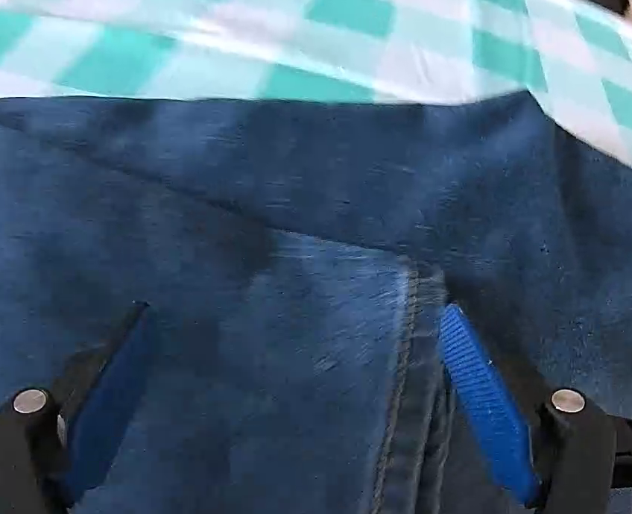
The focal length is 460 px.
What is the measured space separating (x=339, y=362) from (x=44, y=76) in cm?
21.9

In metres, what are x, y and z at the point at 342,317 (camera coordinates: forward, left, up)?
(0.151, -0.009, -0.020)

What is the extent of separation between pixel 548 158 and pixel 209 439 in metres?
0.185

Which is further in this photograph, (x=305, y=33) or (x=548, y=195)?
(x=305, y=33)

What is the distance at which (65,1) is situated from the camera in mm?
253

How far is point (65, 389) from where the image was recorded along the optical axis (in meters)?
0.074

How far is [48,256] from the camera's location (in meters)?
0.150

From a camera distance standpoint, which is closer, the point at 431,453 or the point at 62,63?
the point at 431,453

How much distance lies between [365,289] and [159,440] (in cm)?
8.3

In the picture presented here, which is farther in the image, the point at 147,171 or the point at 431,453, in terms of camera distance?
the point at 147,171

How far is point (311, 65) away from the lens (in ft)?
0.785

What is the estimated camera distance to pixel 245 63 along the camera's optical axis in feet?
0.764

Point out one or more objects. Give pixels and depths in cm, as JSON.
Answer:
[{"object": "pants", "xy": [77, 219], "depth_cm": 15.5}]

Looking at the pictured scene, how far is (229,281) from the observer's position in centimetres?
15.3

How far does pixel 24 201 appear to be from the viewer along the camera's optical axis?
155 millimetres

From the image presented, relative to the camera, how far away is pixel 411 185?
0.181 metres

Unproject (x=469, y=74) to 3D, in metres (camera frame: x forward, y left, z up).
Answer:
(0.258, -0.097, 0.110)

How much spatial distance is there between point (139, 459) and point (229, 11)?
0.847 ft
